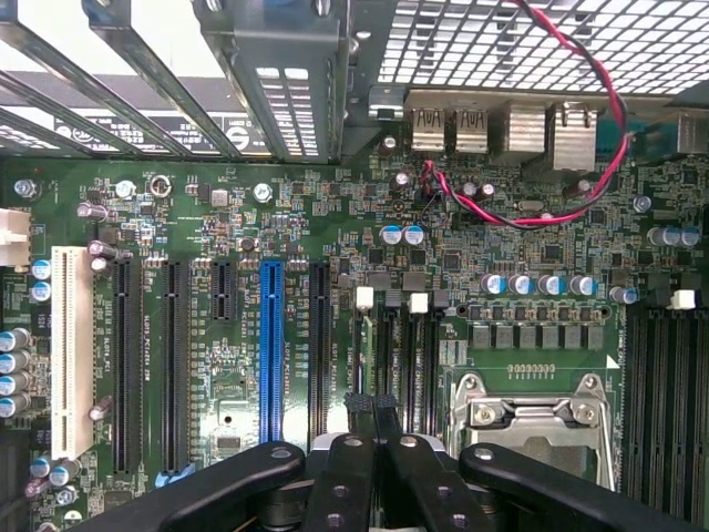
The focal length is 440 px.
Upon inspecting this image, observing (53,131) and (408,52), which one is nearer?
(408,52)

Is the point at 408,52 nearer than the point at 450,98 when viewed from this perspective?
Yes

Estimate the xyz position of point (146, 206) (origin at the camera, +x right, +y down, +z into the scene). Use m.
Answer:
(-0.089, -0.028, 0.187)

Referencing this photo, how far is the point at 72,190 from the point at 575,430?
24.3cm

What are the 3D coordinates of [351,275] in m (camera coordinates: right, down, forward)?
(-0.001, 0.002, 0.192)

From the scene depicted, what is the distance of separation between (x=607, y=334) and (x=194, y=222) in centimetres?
19.2

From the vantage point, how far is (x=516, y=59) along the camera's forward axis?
0.133m

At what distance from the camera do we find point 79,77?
4.12 inches

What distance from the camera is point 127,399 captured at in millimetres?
184

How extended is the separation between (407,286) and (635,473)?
138mm

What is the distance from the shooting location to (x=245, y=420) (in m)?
0.191

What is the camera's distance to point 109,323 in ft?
0.613

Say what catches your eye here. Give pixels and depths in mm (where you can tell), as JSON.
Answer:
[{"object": "processor socket", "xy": [531, 416], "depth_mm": 191}, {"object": "red cable", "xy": [607, 87]}]

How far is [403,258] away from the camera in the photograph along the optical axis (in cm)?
19.3

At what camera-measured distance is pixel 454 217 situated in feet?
0.636

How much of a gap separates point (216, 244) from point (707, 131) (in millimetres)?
209

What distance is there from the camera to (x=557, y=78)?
0.483 feet

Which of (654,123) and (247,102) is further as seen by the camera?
(654,123)
